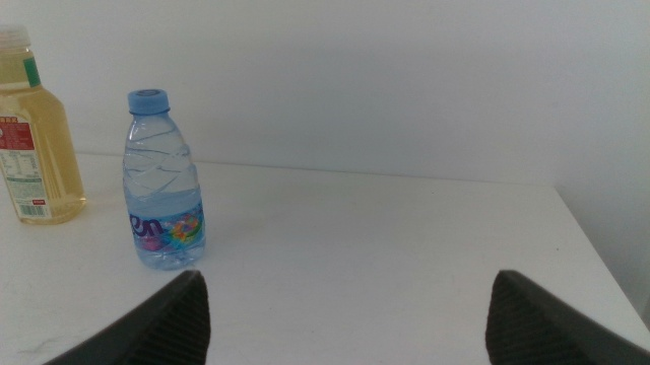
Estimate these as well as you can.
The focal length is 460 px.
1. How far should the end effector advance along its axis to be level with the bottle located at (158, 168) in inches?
11
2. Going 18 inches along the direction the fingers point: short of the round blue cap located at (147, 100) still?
no
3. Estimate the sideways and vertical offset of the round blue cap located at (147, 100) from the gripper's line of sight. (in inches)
left 6; up 0
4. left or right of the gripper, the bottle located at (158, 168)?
left
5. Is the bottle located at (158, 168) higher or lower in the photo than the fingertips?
higher
